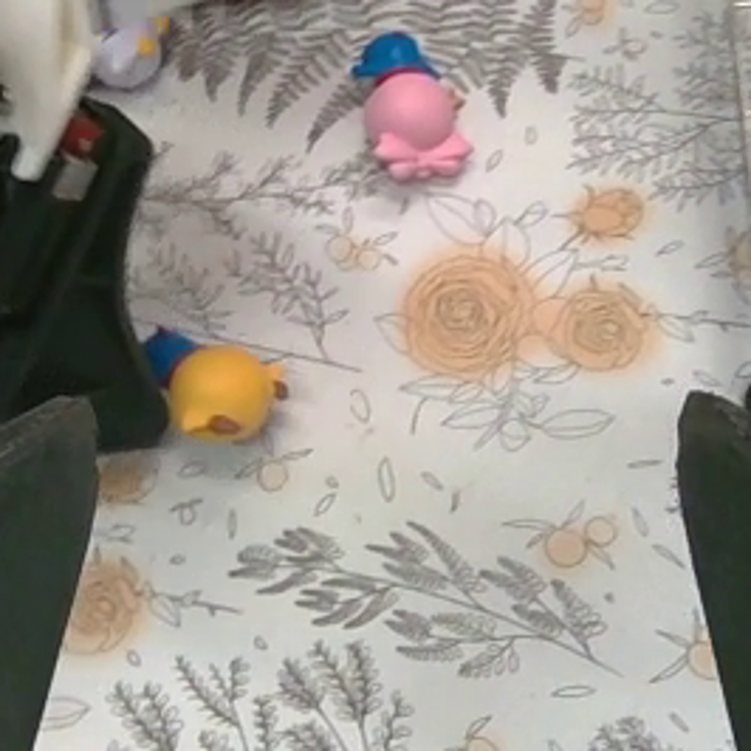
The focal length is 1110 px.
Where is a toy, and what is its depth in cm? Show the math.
Location: (410, 111)
Opposite edges: (394, 32), (429, 177)
Size in pixels = √((429 − 394)² + (177 − 32)²) = 149 px
Real size ≈ 5.1 cm
Depth = focal length × real size ÷ size in pixels = 1110 × 5.1 ÷ 149 = 38.0 cm
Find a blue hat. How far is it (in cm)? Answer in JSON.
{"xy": [391, 52], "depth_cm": 36.6}
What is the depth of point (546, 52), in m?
0.383
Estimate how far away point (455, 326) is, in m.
0.345
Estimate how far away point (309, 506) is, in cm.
32.9
